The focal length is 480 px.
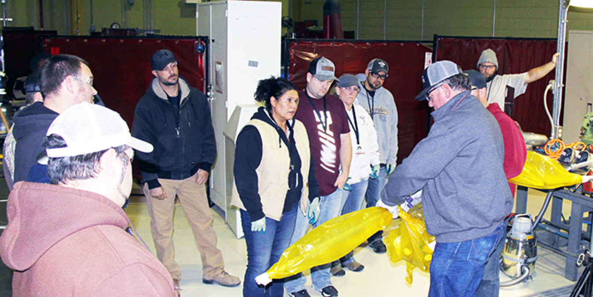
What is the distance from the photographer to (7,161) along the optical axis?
262 centimetres

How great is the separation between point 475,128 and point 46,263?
76.9 inches

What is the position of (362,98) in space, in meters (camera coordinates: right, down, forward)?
(0.61, -0.45, 4.41)

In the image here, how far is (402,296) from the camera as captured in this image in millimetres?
3748

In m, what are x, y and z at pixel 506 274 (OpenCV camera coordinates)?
(1.79, 1.07, 4.11)

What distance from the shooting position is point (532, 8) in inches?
355

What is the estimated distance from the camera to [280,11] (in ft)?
15.8

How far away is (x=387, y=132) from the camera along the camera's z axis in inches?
179

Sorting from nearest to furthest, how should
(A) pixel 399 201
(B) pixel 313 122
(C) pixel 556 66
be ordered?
1. (A) pixel 399 201
2. (B) pixel 313 122
3. (C) pixel 556 66

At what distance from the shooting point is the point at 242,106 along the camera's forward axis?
4.49m

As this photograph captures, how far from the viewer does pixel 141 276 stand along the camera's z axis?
1.14 meters

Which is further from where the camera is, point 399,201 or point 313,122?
point 313,122

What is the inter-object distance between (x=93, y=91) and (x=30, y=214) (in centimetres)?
157

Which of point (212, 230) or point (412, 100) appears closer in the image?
point (212, 230)

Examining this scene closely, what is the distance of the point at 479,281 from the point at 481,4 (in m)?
9.17

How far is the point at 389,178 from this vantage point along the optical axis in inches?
104

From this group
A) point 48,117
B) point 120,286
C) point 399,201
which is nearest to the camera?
point 120,286

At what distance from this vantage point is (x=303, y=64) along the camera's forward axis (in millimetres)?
5645

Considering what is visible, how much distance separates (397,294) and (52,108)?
279cm

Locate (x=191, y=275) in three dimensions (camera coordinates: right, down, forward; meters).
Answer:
(-0.88, 1.06, 4.04)

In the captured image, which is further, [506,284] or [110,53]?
[110,53]

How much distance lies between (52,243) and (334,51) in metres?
5.13

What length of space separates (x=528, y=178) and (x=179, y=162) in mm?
2724
